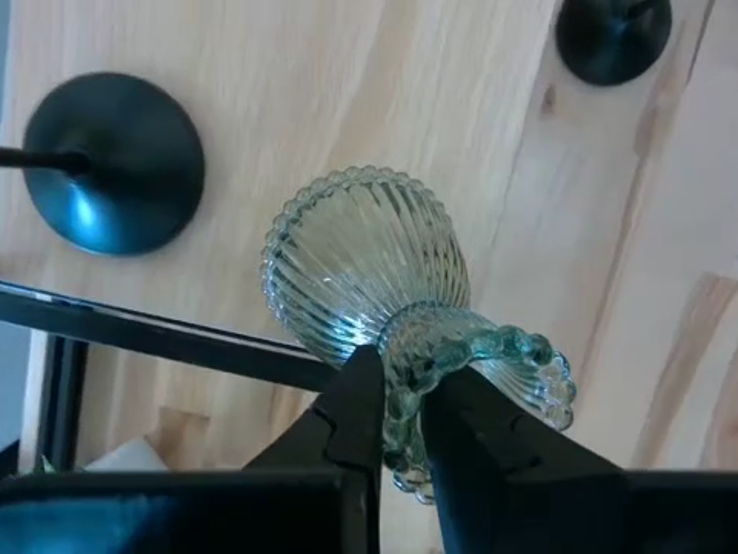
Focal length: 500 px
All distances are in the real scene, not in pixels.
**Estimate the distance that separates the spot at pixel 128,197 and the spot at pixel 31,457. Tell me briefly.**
11.6 in or so.

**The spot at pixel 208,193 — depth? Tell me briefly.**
The camera is 7.6 in from the spot at pixel 208,193.

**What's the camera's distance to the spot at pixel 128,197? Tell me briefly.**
Approximately 7.0 in.

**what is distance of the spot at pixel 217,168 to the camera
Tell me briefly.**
About 7.5 in.

